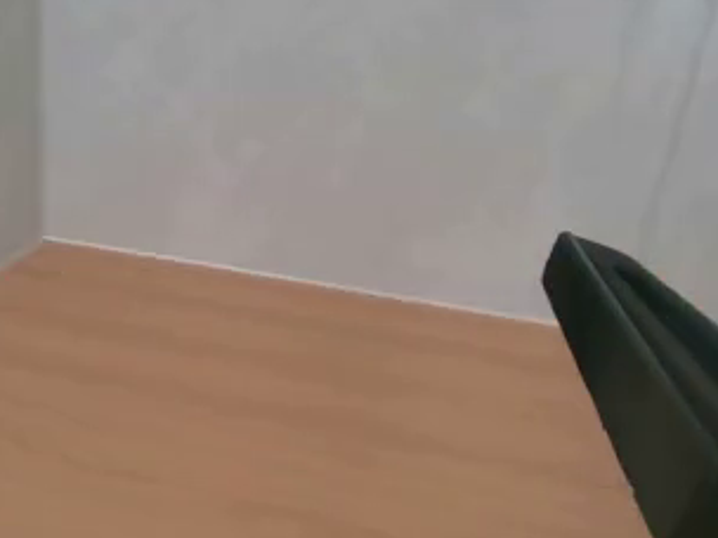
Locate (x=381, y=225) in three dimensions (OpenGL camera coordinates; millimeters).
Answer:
(21, 53, -958)

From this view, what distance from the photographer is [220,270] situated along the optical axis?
99.5cm

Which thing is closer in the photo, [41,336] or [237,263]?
[41,336]

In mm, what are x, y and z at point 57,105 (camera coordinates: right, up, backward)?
(-387, 213, -936)

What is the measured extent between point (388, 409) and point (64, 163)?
54.2cm

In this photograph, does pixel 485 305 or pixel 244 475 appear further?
pixel 485 305

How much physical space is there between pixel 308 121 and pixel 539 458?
461 mm

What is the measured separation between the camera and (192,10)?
0.887 metres

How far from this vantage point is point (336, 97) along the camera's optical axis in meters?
0.910

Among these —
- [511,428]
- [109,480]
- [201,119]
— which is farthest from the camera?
[201,119]

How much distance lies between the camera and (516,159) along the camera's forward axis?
919 millimetres

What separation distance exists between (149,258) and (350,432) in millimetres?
439

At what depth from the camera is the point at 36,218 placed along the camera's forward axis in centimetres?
96.1

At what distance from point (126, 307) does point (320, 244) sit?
0.257m

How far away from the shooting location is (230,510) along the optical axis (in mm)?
559

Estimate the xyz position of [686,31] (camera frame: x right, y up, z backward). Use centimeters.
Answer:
(32.7, 24.2, -86.4)

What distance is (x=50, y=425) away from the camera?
0.616 meters

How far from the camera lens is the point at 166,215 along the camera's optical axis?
975 millimetres

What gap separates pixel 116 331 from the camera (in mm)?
799

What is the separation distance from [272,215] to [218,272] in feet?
0.355

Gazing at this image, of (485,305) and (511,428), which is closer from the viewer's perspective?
(511,428)

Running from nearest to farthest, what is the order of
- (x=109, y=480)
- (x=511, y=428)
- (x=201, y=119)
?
(x=109, y=480) < (x=511, y=428) < (x=201, y=119)

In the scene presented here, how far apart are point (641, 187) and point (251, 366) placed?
480mm
